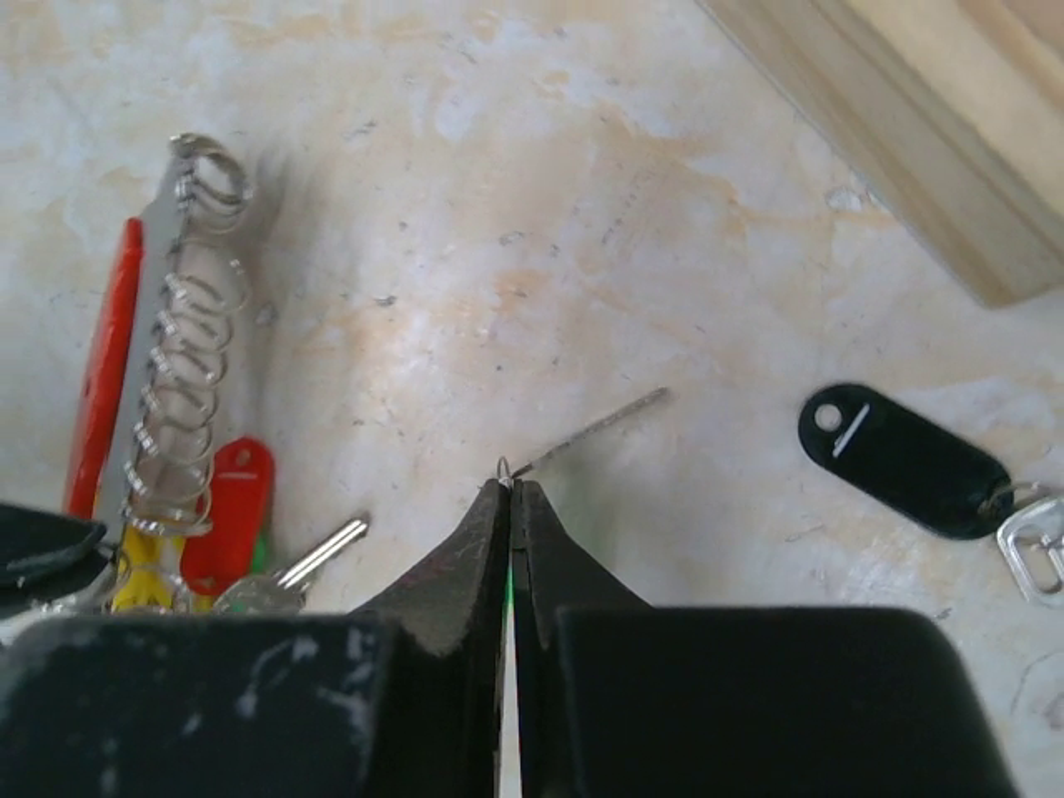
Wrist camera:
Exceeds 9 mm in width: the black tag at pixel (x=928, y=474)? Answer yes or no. yes
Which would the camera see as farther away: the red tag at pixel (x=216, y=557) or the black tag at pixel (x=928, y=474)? the red tag
